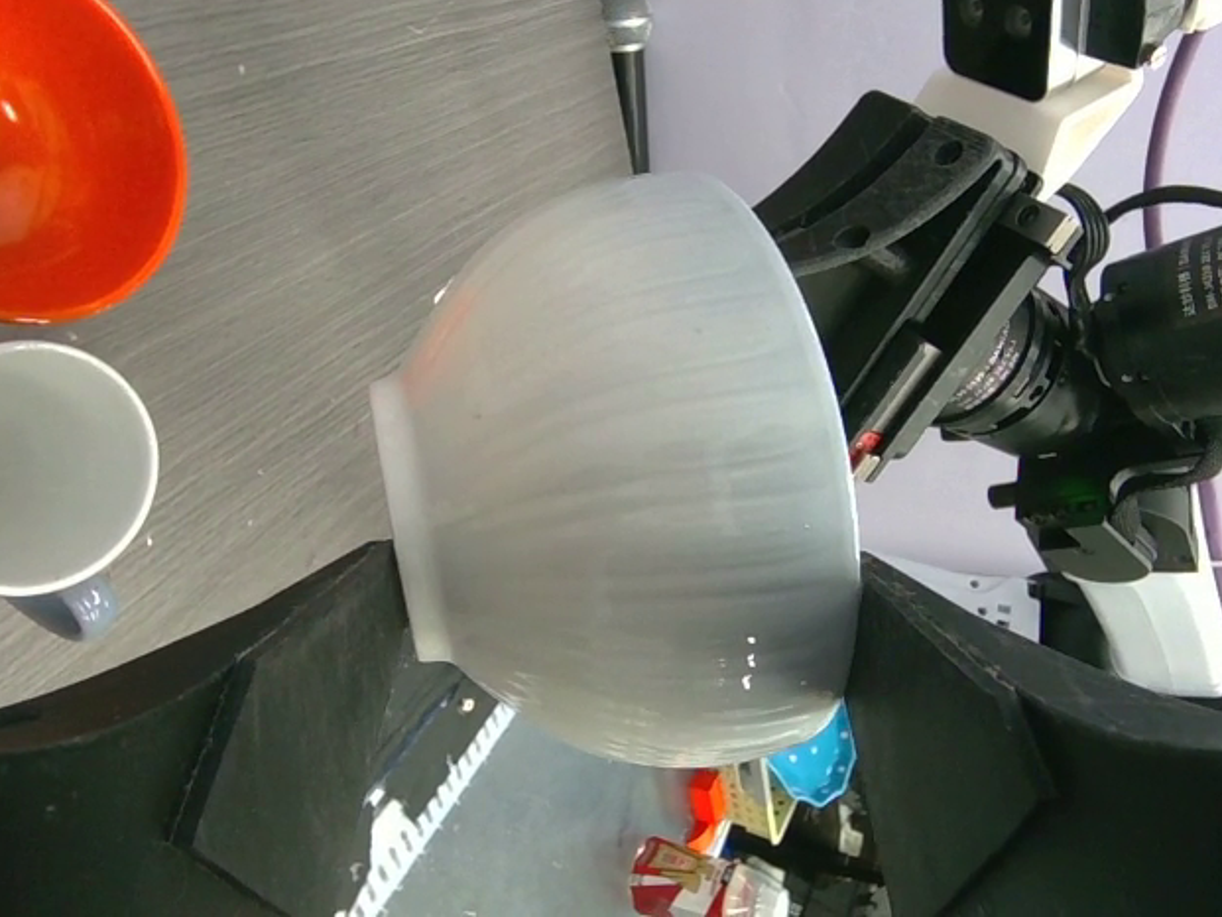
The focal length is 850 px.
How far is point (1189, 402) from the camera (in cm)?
26.5
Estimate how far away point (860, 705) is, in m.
0.125
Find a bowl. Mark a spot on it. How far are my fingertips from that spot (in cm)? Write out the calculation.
Where the fingertips would meet: at (609, 552), depth ~ 14.9 cm
Bowl: at (620, 483), depth ~ 11.6 cm
Ahead = object depth - fingertip depth = 11.6 - 14.9 = -3.3 cm
Right of the fingertips ~ 0.2 cm
Down from the fingertips ~ -1.3 cm
Straight-line distance = sqrt(ahead**2 + right**2 + down**2) = sqrt((-3.3)**2 + 0.2**2 + (-1.3)**2) = 3.6 cm
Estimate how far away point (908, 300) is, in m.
0.227
